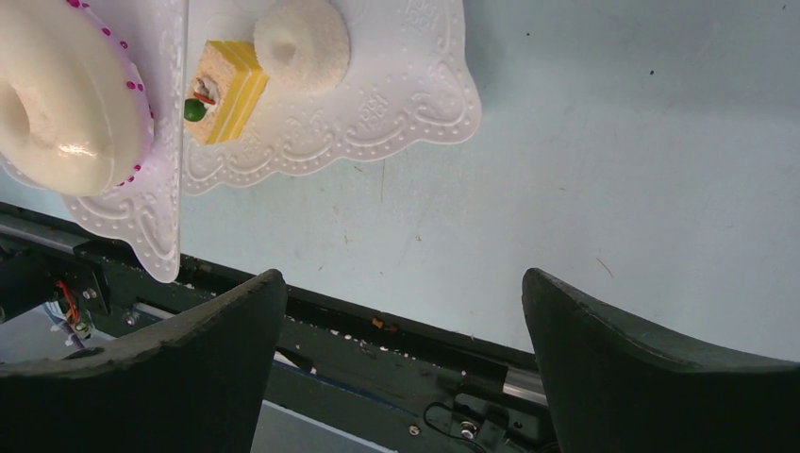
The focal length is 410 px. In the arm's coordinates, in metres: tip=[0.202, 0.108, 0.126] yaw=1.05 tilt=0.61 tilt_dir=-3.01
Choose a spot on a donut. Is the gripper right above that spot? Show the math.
Donut: at (75, 115)
Going straight down, the gripper lands at: (480, 182)
Gap right in the image ≈ -0.089 m
Gap up in the image ≈ 0.060 m
Image right, in the arm's axes = (cos(yaw), sin(yaw)) = (cos(1.05), sin(1.05)) = (0.498, 0.867)
Image up, in the arm's axes = (-sin(yaw), cos(yaw)) = (-0.867, 0.498)
Move = gap right * image right + gap up * image up = -0.089 * (0.498, 0.867) + 0.060 * (-0.867, 0.498) = (-0.096, -0.047) m
New position = tip + move = (0.202, 0.108) + (-0.096, -0.047) = (0.106, 0.061) m
Length of the move = sqrt((-0.096)^2 + (-0.047)^2) = 0.107 m
Lined up (within 0.02 m)? 0.107 >= 0.02, so no
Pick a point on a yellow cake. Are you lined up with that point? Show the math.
Yellow cake: at (228, 82)
Going straight down, the gripper lands at: (480, 182)
Gap right in the image ≈ -0.149 m
Gap up in the image ≈ 0.061 m
Image right, in the arm's axes = (cos(yaw), sin(yaw)) = (cos(1.05), sin(1.05)) = (0.498, 0.867)
Image up, in the arm's axes = (-sin(yaw), cos(yaw)) = (-0.867, 0.498)
Move = gap right * image right + gap up * image up = -0.149 * (0.498, 0.867) + 0.061 * (-0.867, 0.498) = (-0.127, -0.099) m
New position = tip + move = (0.202, 0.108) + (-0.127, -0.099) = (0.075, 0.009) m
Length of the move = sqrt((-0.127)^2 + (-0.099)^2) = 0.161 m
Lined up (within 0.02 m)? 0.161 >= 0.02, so no
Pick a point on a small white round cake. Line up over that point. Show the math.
Small white round cake: at (301, 37)
Going straight down, the gripper lands at: (480, 182)
Gap right in the image ≈ -0.098 m
Gap up in the image ≈ 0.084 m
Image right, in the arm's axes = (cos(yaw), sin(yaw)) = (cos(1.05), sin(1.05)) = (0.498, 0.867)
Image up, in the arm's axes = (-sin(yaw), cos(yaw)) = (-0.867, 0.498)
Move = gap right * image right + gap up * image up = -0.098 * (0.498, 0.867) + 0.084 * (-0.867, 0.498) = (-0.122, -0.043) m
New position = tip + move = (0.202, 0.108) + (-0.122, -0.043) = (0.080, 0.065) m
Length of the move = sqrt((-0.122)^2 + (-0.043)^2) = 0.129 m
Lined up before moving (within 0.02 m)? 0.129 >= 0.02, so no
